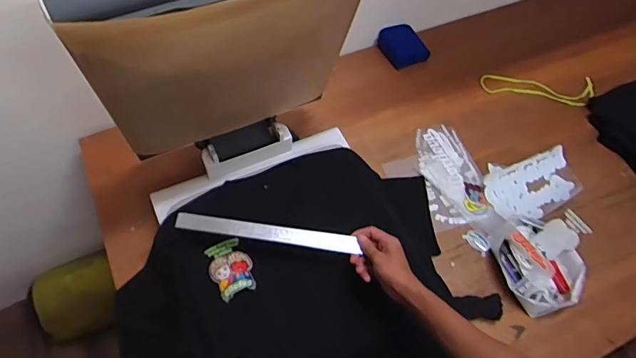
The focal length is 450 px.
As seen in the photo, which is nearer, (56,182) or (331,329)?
(331,329)

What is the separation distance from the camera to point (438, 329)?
2.087ft

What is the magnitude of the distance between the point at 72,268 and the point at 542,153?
143.9 centimetres

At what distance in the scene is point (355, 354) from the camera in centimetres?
77.1

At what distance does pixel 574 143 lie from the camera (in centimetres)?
116.8

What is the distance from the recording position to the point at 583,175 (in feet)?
3.720

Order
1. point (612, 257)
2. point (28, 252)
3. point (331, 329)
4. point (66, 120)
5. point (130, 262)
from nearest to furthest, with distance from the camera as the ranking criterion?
point (331, 329), point (130, 262), point (612, 257), point (66, 120), point (28, 252)

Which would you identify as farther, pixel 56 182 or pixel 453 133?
pixel 56 182

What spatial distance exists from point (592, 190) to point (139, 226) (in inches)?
41.30

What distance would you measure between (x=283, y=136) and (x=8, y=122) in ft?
3.006

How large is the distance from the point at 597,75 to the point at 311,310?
1.607 m

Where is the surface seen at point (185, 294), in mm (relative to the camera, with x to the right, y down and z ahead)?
(-226, 197, 766)

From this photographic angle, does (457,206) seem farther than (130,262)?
Yes

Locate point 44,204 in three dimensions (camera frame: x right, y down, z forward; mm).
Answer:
(-882, 82, 1447)

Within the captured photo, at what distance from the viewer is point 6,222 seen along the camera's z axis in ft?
4.732

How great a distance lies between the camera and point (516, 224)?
99.3cm

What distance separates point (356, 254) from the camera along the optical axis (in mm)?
769

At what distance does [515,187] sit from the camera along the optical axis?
1.056 metres

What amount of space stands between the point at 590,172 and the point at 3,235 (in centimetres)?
175.3

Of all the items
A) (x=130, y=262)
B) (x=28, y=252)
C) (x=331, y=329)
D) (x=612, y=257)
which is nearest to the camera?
(x=331, y=329)

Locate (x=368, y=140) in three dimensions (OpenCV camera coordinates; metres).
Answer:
(0.127, -0.097, 1.119)

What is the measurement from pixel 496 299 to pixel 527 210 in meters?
0.259

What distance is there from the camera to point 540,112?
1.204 meters
